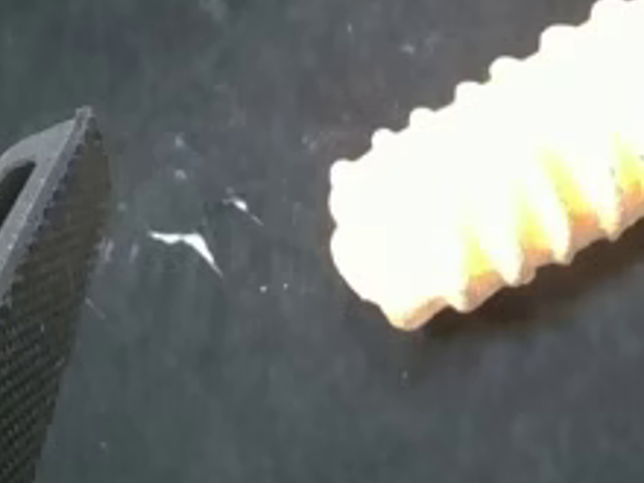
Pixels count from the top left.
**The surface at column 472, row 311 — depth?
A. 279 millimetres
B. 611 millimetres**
A

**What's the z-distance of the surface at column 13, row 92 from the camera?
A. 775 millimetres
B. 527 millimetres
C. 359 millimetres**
C

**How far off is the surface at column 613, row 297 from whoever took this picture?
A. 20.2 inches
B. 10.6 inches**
B

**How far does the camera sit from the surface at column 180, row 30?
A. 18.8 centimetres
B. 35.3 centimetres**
B

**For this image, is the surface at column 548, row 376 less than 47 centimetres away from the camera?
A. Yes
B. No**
A

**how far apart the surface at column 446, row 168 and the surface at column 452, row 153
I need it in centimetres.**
0.7 centimetres.

